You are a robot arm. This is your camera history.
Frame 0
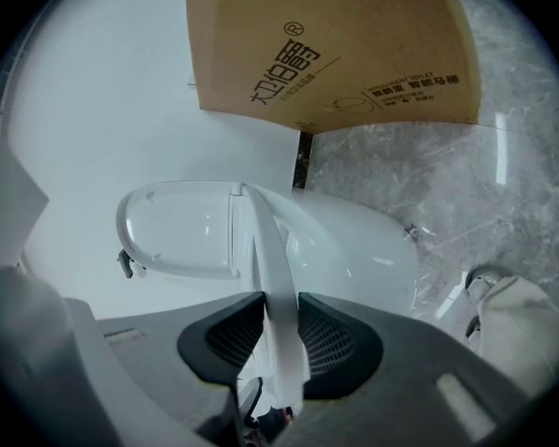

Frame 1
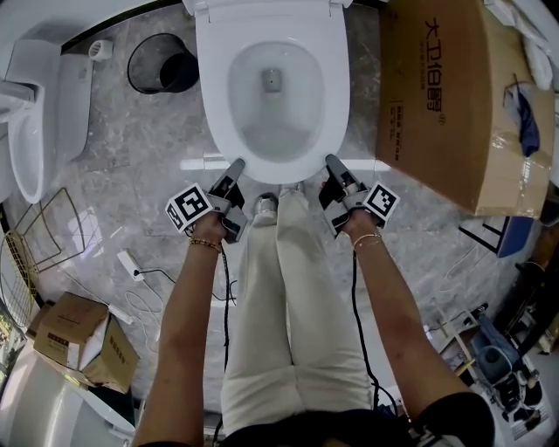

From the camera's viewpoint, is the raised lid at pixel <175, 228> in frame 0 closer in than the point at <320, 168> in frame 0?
Yep.
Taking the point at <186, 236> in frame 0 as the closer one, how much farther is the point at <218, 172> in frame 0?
17.5 cm.
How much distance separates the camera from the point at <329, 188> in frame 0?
71.1 cm.
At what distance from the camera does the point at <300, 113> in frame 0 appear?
50.7 cm.
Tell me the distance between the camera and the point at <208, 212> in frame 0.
50.1 cm.
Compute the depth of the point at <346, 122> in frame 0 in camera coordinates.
50.5 cm.
